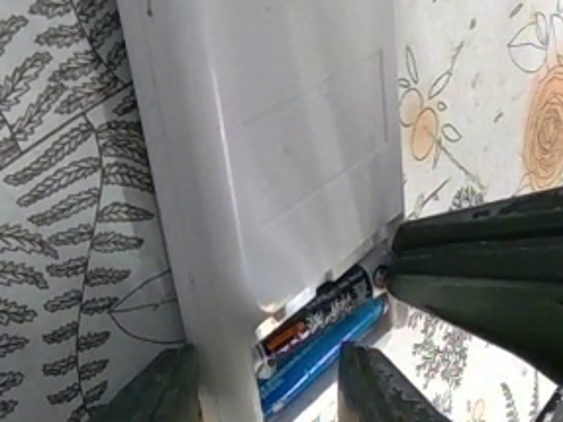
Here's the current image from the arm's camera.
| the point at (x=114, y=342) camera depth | 13.9 centimeters |
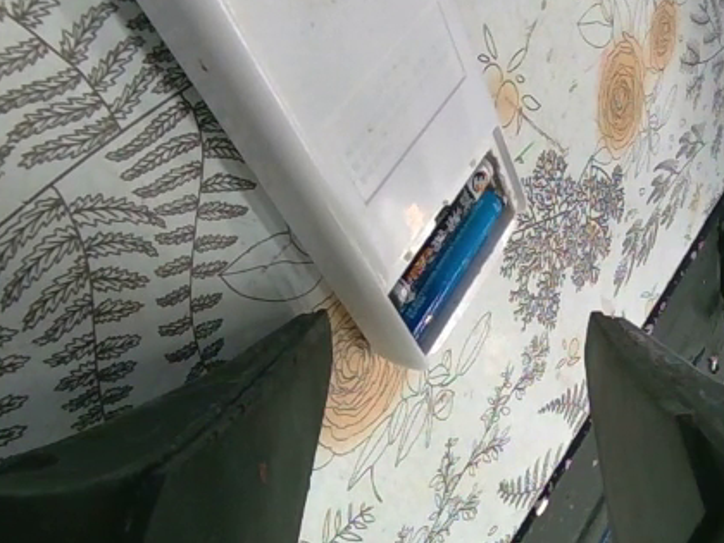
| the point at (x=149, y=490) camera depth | 7.3 centimeters |
